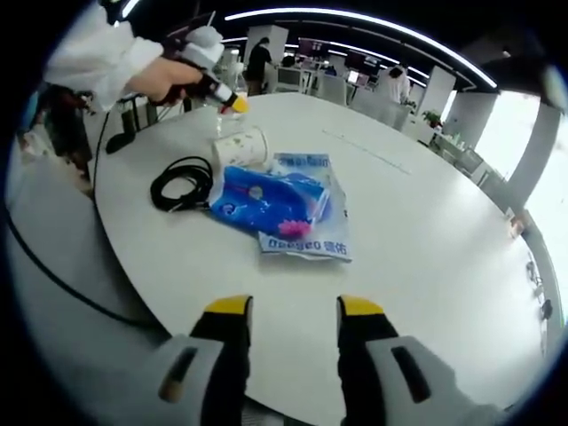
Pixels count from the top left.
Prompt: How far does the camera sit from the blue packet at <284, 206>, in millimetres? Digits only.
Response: 231

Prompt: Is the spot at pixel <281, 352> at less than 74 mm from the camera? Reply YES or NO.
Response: NO

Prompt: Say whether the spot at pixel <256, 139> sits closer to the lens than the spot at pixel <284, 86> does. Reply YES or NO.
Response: YES

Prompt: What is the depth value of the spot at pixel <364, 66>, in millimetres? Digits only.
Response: 2206

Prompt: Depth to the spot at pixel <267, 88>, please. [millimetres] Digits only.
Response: 2875

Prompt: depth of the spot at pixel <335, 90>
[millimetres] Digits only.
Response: 1867

